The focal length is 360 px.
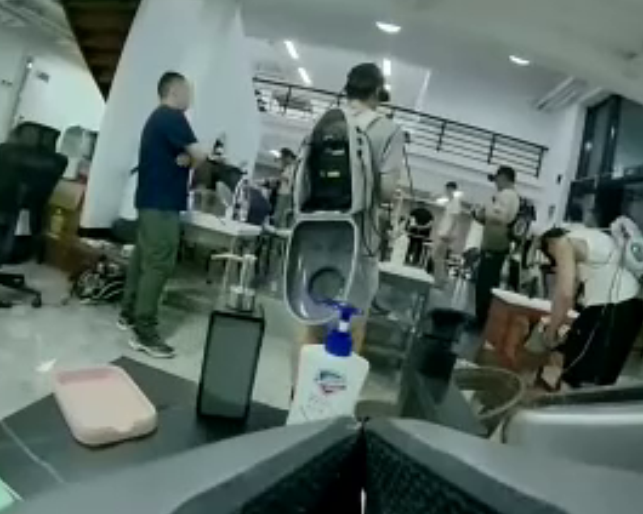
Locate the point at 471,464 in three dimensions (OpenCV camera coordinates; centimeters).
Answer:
(3.3, 4.8, 7.4)

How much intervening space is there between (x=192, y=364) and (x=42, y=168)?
1.469 meters

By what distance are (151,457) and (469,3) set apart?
10.263 ft

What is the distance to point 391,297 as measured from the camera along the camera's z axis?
2.528 metres

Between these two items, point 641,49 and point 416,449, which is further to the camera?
point 641,49

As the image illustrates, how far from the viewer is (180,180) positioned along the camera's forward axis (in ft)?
6.924

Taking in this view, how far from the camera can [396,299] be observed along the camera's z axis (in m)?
2.516

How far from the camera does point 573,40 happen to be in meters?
2.180

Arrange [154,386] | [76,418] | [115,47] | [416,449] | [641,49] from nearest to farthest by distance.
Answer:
1. [416,449]
2. [76,418]
3. [154,386]
4. [641,49]
5. [115,47]

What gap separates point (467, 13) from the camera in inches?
89.71

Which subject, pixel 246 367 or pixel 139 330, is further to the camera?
pixel 139 330

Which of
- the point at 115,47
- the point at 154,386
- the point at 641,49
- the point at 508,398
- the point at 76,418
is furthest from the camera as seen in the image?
the point at 115,47

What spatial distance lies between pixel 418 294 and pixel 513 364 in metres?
0.836

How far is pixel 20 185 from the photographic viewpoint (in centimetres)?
181.6

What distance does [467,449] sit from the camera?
7.9 centimetres

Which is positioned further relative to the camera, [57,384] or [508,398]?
[508,398]

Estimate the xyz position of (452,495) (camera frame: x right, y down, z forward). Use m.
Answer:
(0.029, 0.055, 0.073)

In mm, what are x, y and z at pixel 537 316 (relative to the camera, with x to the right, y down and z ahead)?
(1456, 420, 2232)

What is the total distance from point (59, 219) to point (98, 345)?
5.831 feet

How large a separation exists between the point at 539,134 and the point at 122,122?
4.983 meters

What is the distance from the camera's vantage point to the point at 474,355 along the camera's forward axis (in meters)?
2.652

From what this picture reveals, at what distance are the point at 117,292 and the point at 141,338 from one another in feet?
2.563

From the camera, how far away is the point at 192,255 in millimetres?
3043
